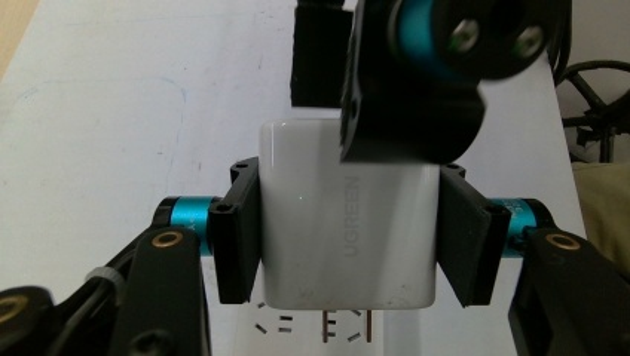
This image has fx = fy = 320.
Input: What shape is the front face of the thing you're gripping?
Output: A square with rounded corners
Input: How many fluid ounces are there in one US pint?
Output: There are 16 US fluid ounces in one US pint.
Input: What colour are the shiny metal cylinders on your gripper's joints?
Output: They are a bright teal blue.
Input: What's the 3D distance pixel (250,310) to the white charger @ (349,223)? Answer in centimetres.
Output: 13.8 cm.
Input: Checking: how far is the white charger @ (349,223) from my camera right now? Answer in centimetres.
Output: 7.9 cm.
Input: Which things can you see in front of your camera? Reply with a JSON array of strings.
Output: ["charger", "gripper fingers", "power strip", "table"]
